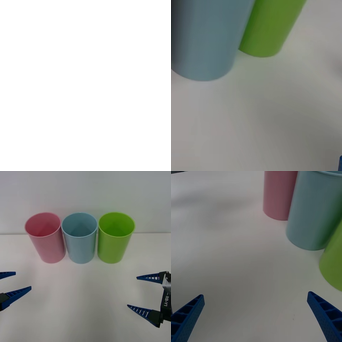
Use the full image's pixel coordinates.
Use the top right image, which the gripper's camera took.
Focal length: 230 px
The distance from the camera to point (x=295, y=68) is 579 mm.
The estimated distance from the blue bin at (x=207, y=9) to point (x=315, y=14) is 525 mm.
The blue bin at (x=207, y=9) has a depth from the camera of 342 mm.
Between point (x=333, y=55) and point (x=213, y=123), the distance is 416 mm.
